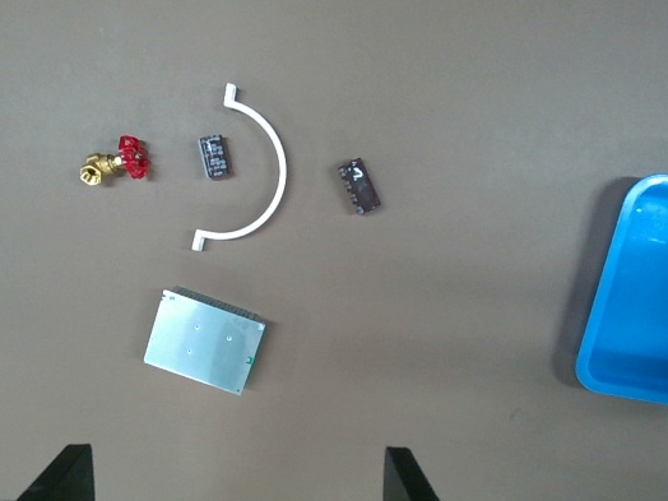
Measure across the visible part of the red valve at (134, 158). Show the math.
Actual size ≈ 5.0 cm
Edges: (126, 135), (142, 177)
Size in pixels = √((142 - 126)² + (177 - 135)²) = 45 px
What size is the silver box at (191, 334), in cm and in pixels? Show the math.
Actual size ≈ 13.0 cm
Edges: (154, 322), (254, 356)
Size in pixels = √((254 - 154)² + (356 - 322)²) = 106 px
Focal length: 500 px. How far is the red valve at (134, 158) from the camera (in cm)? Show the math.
Depth = focal length · actual size / size in pixels = 500 · 5.0 / 45 = 55.6 cm
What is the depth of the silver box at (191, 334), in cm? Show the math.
Depth = focal length · actual size / size in pixels = 500 · 13.0 / 106 = 61.3 cm
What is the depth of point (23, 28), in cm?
58.5
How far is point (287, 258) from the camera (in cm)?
61.9
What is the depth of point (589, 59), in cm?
55.5
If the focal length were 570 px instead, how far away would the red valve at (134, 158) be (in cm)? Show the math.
Depth = focal length · actual size / size in pixels = 570 · 5.0 / 45 = 63.3 cm
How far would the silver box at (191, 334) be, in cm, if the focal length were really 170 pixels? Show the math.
Depth = focal length · actual size / size in pixels = 170 · 13.0 / 106 = 20.8 cm
